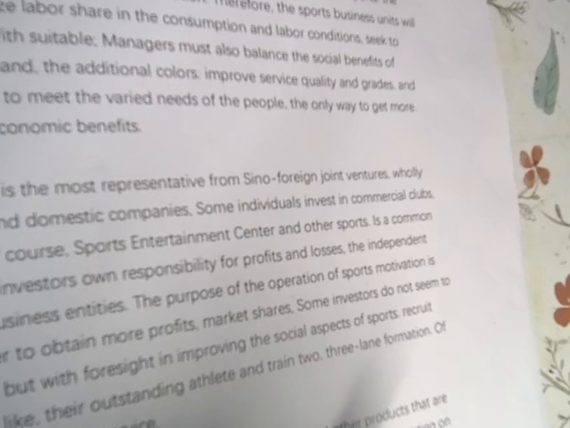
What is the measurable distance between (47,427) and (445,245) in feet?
0.38

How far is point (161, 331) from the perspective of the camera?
0.11 metres

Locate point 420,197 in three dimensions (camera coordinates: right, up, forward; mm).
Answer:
(42, 4, 144)

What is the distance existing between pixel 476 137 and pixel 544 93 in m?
0.04

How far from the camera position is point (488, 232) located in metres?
0.15

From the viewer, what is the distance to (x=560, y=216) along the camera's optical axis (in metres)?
0.17

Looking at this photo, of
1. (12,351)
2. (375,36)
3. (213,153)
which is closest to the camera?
(12,351)

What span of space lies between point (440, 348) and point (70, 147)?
4.35 inches

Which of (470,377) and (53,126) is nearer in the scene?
(53,126)

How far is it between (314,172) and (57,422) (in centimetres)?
8.3

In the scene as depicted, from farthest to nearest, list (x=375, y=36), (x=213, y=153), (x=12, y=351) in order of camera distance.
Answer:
(x=375, y=36) → (x=213, y=153) → (x=12, y=351)

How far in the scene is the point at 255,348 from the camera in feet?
0.38

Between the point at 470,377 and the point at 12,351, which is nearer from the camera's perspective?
the point at 12,351

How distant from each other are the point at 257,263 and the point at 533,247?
0.325 ft

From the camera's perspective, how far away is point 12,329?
0.322ft

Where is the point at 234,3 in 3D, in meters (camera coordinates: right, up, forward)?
(-0.013, 0.051, 0.131)

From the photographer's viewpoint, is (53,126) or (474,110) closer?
(53,126)

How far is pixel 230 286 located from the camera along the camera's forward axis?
4.59 inches

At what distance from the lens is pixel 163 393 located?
0.348ft

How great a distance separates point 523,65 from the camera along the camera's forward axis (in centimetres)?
17.1

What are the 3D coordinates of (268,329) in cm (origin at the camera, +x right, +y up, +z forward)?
(-0.4, -2.8, 11.8)

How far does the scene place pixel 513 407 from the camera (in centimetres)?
14.3

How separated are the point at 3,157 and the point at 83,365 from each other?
0.146ft
